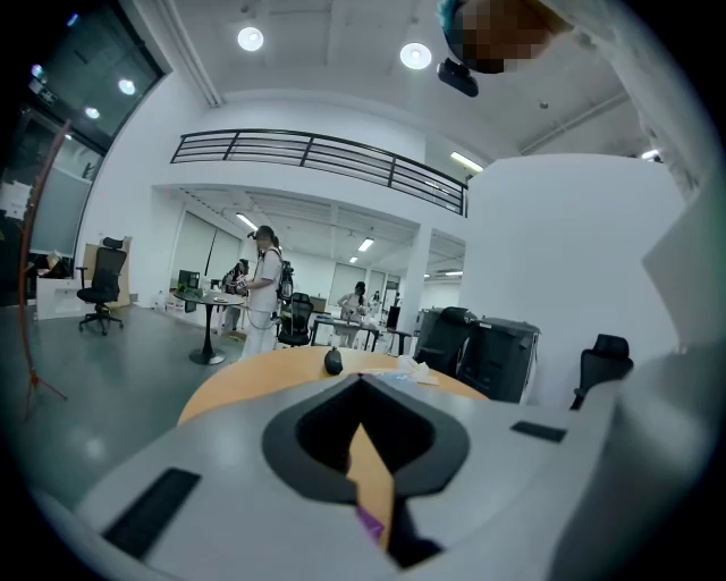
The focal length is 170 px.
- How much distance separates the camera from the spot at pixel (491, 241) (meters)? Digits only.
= 2.134
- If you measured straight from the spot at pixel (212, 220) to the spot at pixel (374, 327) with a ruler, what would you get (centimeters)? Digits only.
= 487.6
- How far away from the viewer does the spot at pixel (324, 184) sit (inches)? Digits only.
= 88.6
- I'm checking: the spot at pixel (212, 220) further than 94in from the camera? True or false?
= true
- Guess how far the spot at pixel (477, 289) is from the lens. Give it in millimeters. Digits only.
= 2303
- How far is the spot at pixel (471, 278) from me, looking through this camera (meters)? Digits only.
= 2.465
